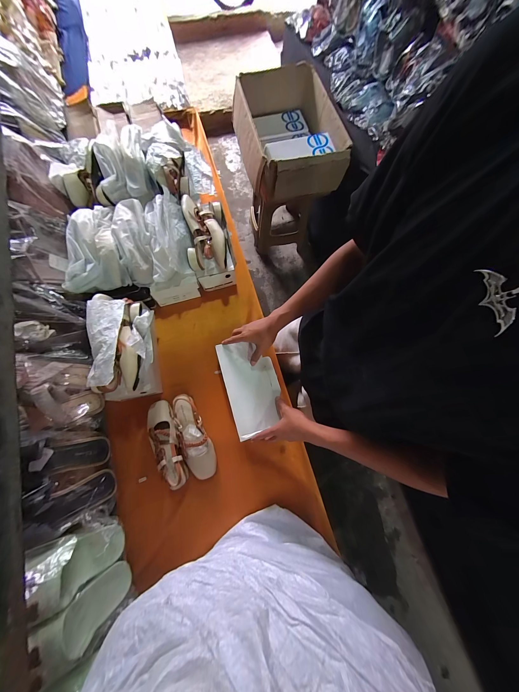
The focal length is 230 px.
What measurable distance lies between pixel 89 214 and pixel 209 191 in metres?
0.39

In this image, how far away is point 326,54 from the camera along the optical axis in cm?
113.1

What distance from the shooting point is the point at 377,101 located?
100.3 cm

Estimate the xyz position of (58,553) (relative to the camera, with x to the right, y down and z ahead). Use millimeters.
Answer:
(-347, 357, 402)

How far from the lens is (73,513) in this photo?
47.4cm

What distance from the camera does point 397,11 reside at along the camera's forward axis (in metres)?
0.92

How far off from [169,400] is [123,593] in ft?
1.34

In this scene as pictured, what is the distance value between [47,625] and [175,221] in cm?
88.2

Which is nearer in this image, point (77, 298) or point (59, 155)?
point (77, 298)

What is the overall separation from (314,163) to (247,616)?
4.338ft

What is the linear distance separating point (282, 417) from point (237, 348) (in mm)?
230

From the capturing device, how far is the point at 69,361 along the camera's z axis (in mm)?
558

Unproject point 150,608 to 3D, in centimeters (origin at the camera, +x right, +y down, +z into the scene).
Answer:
(-14.8, 35.6, 31.6)

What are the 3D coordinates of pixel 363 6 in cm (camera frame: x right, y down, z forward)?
(45.9, -149.7, 102.9)

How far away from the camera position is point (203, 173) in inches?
32.76

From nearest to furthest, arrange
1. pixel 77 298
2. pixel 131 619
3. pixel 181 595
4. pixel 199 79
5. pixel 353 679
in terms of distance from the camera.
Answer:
pixel 353 679 → pixel 131 619 → pixel 181 595 → pixel 77 298 → pixel 199 79

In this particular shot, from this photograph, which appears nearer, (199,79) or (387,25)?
(387,25)

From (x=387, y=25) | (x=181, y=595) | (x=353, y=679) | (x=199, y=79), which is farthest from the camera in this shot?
(x=199, y=79)

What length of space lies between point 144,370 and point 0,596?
0.41m

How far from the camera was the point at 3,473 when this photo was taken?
0.34 metres

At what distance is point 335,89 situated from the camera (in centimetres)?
109.0

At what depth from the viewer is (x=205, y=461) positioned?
628 mm

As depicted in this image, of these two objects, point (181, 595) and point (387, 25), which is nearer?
point (181, 595)
